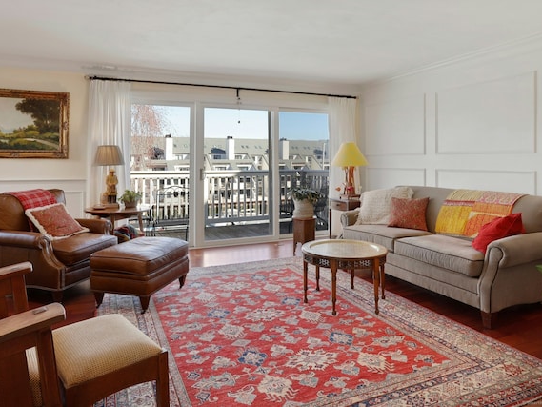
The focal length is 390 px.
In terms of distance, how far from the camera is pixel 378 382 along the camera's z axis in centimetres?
199

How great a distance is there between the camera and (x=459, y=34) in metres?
3.74

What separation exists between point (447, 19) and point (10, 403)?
3810 mm

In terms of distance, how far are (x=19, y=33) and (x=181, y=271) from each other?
2668 mm

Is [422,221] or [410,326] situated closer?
[410,326]

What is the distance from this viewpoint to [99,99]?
186 inches

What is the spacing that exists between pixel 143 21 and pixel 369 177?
4030 mm

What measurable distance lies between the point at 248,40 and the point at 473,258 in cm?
280

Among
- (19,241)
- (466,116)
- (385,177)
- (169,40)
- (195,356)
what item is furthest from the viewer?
(385,177)

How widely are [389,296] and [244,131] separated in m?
3.30

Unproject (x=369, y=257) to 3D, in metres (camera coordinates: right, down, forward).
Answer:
(0.71, 0.39, 2.83)

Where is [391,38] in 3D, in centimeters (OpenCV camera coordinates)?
(118, -161, 383)

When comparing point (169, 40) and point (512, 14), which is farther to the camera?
point (169, 40)

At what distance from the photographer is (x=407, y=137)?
537cm

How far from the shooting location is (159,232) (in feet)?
18.1

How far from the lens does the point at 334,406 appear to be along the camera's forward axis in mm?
1795

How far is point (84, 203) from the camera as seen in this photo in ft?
15.8

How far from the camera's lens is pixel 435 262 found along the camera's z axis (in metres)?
3.06

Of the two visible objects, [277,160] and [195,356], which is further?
[277,160]

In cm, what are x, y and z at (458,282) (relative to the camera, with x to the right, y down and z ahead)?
(138, 58, 289)

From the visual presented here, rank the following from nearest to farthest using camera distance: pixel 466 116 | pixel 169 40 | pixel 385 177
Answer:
1. pixel 169 40
2. pixel 466 116
3. pixel 385 177

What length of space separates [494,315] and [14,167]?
16.5 feet

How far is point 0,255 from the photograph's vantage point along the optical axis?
3333mm
